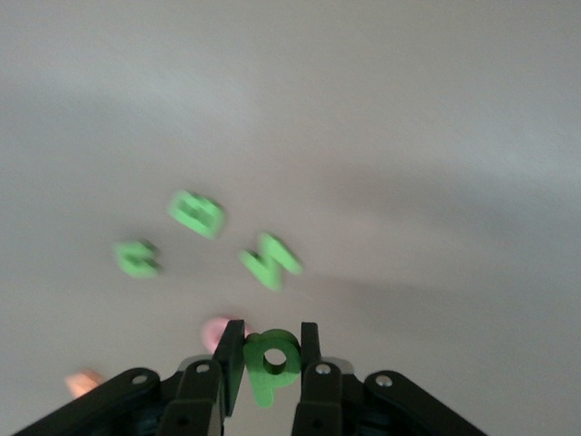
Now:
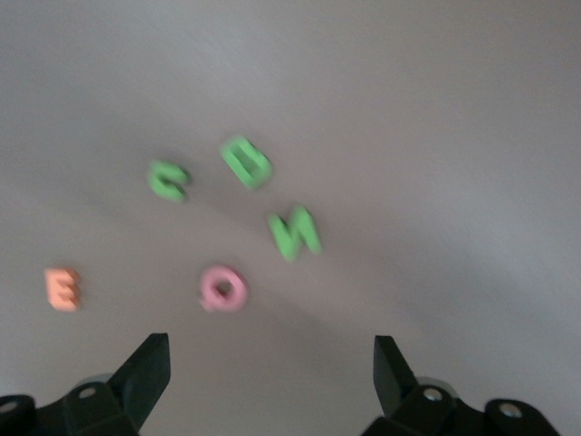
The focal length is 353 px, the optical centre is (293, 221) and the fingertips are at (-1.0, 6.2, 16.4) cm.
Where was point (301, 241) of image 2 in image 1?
[279, 265]
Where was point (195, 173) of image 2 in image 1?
[157, 242]
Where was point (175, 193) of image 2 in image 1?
[147, 269]
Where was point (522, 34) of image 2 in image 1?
out of view
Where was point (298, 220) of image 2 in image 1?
[267, 248]
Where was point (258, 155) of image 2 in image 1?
[205, 202]
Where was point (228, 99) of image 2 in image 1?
[156, 162]
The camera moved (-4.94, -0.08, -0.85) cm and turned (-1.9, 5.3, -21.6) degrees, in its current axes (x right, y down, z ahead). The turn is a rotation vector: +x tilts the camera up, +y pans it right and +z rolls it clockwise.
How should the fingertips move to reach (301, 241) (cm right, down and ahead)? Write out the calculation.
Same point in image 1: (279, 265)
Lens distortion: small
Without the rotation = (279, 265) rotated by (1.9, -5.3, 21.6) degrees = (234, 239)
Parallax in x = 234 - 301 = -67 px
Pixels from centre = 234 - 293 = -59 px
Depth = (focal length · move right - pixels from centre · move ahead) / parallax = (353 · (-4.94) - (-59) · (-0.85)) / (-67) = (-1743.82 - 50.15) / (-67) = -1793.97 / (-67) = 26.8 cm
Right of the camera = (x - centre x) · depth / focal length = (301 - 293) · 26.8 / 353 = 0.6 cm
Down from the camera = (y - centre y) · depth / focal length = (241 - 221) · 26.8 / 353 = 1.5 cm
Offset = (right, down, depth) - fingertips = (0.6, 1.5, 26.8) - (-1.0, 6.2, 16.4) = (1.6, -4.7, 10.4) cm
Between the fingers? no
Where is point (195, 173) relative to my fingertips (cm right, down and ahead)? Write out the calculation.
Same point in image 1: (157, 242)
Lens distortion: small
Without the rotation = (157, 242) rotated by (1.9, -5.3, 21.6) degrees = (123, 171)
Parallax in x = 123 - 195 = -72 px
Pixels from centre = 123 - 293 = -170 px
Depth = (focal length · move right - pixels from centre · move ahead) / parallax = (353 · (-4.94) - (-170) · (-0.85)) / (-72) = (-1743.82 - 144.5) / (-72) = -1888.32 / (-72) = 26.2 cm
Right of the camera = (x - centre x) · depth / focal length = (195 - 293) · 26.2 / 353 = -7.3 cm
Down from the camera = (y - centre y) · depth / focal length = (173 - 221) · 26.2 / 353 = -3.6 cm
Offset = (right, down, depth) - fingertips = (-7.3, -3.6, 26.2) - (-1.0, 6.2, 16.4) = (-6.3, -9.8, 9.8) cm
Between the fingers? no
